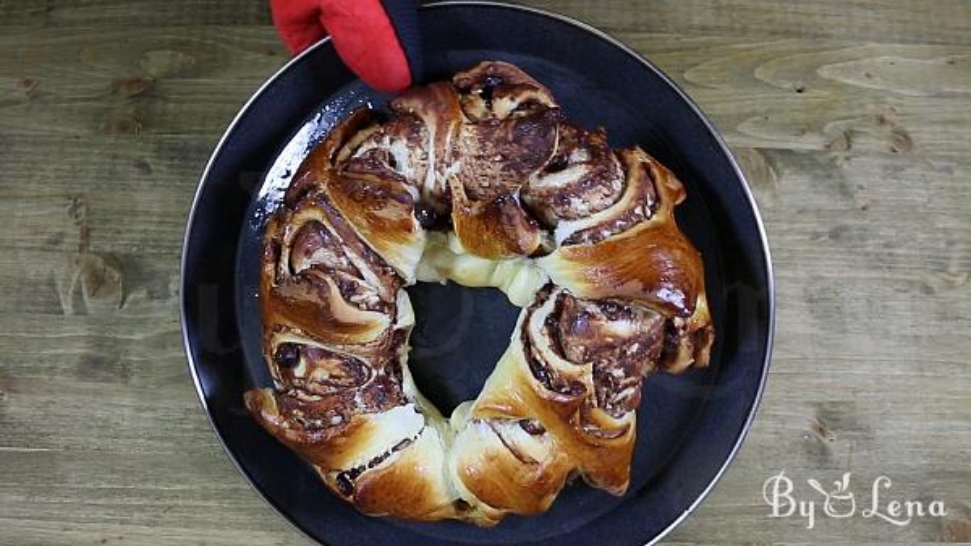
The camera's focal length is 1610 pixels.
the braided bread seen at (474, 230) est. width - 24 centimetres
the braided bread seen at (474, 230) depth value - 83 centimetres
